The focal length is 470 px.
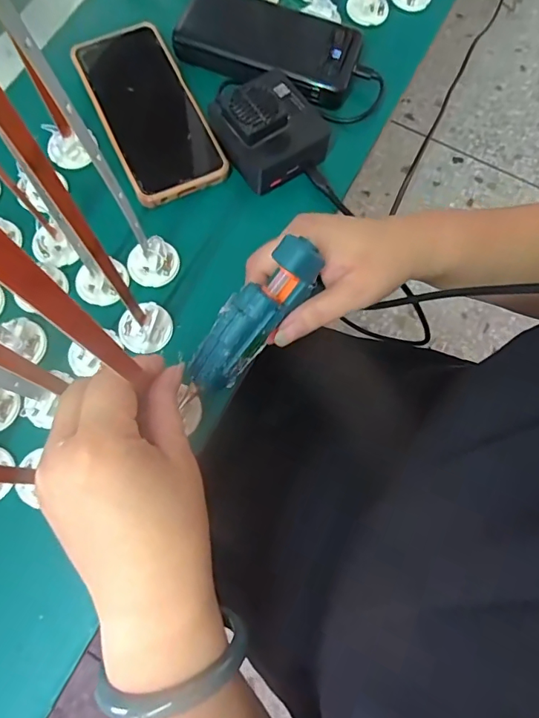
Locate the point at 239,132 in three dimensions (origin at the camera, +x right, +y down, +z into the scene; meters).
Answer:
(-0.023, -0.174, 0.363)

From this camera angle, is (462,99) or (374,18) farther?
(462,99)

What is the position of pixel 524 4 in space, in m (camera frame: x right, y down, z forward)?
(0.757, -1.054, 1.403)

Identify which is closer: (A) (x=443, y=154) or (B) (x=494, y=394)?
(B) (x=494, y=394)

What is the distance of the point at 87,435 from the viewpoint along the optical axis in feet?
0.649

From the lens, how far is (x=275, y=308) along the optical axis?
11.15 inches

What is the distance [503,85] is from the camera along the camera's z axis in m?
1.334

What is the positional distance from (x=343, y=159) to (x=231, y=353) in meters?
0.223

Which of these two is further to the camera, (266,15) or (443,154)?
(443,154)

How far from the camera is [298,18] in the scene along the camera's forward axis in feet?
1.377

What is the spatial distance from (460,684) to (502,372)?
14.1cm

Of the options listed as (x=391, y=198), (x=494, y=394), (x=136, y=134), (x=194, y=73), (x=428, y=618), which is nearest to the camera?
(x=428, y=618)

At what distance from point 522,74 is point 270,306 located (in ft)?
4.951

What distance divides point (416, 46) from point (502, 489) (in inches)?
16.95

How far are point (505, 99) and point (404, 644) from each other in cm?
153.8

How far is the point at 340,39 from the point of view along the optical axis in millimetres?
406

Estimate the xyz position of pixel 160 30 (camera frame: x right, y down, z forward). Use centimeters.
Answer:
(-9.7, -29.3, 42.2)

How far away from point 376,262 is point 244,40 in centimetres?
24.4

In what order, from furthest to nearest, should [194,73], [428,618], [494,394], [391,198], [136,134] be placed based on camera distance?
[391,198] > [194,73] > [136,134] > [494,394] > [428,618]

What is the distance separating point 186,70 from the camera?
1.385 feet

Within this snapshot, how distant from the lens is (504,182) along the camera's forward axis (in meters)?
1.251

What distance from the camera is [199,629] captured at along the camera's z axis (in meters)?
0.209

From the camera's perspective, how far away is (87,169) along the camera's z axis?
0.385 m
